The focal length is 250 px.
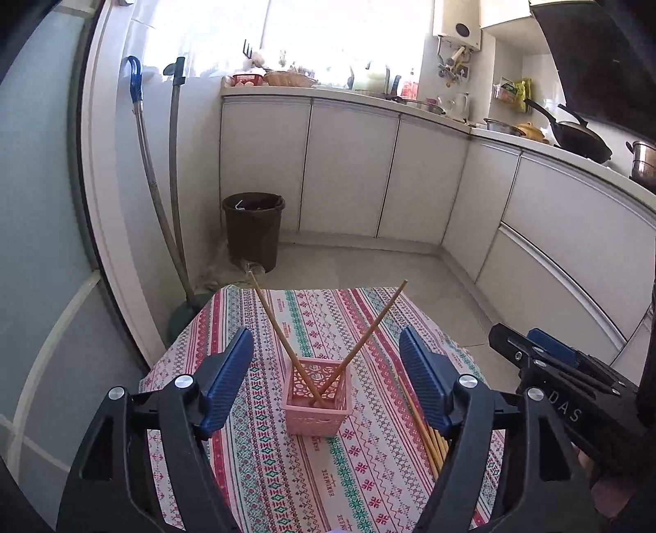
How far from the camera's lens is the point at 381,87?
121.6cm

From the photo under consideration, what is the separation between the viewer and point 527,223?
2.359 feet

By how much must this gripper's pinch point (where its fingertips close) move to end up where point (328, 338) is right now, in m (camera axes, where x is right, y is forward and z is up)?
(0.001, 0.325, -0.096)

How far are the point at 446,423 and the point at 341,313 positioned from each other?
453 millimetres

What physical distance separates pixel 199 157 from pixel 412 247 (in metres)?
1.152

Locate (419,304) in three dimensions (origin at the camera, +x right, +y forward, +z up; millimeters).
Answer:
(386, 1016, -157)

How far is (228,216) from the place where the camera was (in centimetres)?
93.0

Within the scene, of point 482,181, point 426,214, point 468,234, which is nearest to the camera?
point 482,181

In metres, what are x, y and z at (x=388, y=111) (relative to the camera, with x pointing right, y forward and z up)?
(0.270, 0.960, 0.704)

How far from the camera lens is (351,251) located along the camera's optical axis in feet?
4.325

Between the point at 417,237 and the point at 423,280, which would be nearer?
the point at 423,280

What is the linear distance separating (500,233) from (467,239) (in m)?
0.244

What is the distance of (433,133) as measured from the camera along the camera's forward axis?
1018 millimetres

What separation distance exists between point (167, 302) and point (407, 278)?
1022 millimetres

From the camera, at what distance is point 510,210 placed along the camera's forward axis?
0.807 meters

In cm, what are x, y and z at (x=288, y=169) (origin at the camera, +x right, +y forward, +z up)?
(-18.0, 107.7, 44.7)

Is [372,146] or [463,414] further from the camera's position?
[372,146]

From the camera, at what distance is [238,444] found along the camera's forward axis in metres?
0.266

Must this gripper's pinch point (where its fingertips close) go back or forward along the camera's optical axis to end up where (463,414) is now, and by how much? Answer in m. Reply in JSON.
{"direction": "back", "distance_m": 0.064}

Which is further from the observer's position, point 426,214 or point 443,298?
point 426,214

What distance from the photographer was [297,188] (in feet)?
3.713

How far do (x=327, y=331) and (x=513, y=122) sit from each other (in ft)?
5.801

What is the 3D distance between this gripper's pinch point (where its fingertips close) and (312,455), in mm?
260

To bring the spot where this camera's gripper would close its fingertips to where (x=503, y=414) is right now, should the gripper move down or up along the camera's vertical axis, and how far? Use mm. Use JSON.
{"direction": "down", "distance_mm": 18}

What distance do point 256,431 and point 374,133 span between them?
114.8 cm

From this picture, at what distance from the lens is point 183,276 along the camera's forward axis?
1.713 ft

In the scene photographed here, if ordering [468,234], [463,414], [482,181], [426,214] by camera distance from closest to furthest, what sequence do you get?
[463,414], [482,181], [468,234], [426,214]
